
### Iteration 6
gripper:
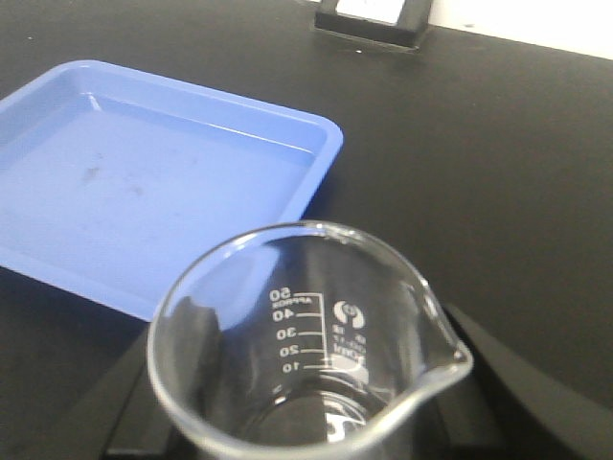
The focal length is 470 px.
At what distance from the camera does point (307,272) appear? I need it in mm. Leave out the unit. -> 118
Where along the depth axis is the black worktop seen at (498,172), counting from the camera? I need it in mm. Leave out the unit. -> 465
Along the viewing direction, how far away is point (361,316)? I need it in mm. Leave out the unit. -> 119
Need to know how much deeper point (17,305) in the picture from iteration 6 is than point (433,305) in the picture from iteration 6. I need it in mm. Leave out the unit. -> 231
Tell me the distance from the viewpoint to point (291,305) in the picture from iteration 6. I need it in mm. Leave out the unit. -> 120

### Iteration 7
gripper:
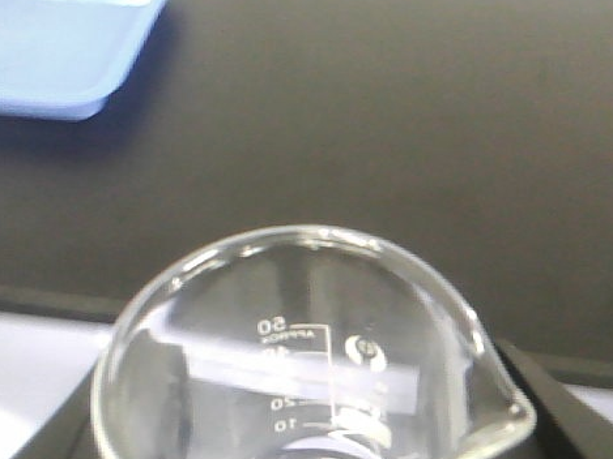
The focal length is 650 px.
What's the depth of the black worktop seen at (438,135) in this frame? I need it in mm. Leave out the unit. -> 478
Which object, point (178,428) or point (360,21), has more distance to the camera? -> point (360,21)
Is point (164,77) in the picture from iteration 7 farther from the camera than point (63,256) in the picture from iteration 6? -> Yep
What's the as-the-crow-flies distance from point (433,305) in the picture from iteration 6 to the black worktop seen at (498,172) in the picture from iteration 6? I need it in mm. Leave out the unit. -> 400
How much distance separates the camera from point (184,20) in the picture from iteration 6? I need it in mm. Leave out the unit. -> 691
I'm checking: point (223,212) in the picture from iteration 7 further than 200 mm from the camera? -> Yep
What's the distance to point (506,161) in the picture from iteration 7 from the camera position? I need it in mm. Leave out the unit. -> 459
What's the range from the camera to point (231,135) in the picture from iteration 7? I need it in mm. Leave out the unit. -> 468
